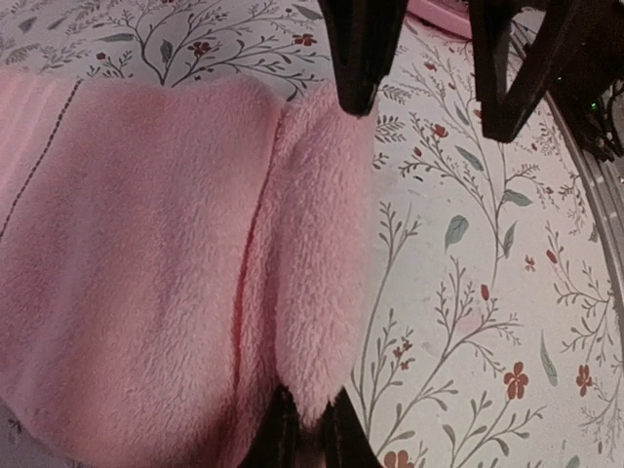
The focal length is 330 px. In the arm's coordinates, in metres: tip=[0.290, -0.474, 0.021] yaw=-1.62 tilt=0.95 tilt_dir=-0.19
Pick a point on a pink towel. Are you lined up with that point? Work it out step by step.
Pink towel: pixel (185, 224)
Where the gripper would land if it went straight down: (310, 397)
Gap right in the picture: about -0.046 m
Gap up in the picture: about 0.058 m
Picture right, in the arm's axes = (cos(yaw), sin(yaw)) = (cos(-1.62), sin(-1.62)) = (-0.049, -0.999)
Picture up, in the arm's axes = (-sin(yaw), cos(yaw)) = (0.999, -0.049)
Move = gap right * picture right + gap up * picture up = -0.046 * (-0.049, -0.999) + 0.058 * (0.999, -0.049) = (0.060, 0.043) m
New position = tip + move = (0.290, -0.474) + (0.060, 0.043) = (0.350, -0.431) m
Distance to move = sqrt(0.060^2 + 0.043^2) = 0.074 m
Lined up (within 0.02 m)? 0.074 >= 0.02, so no
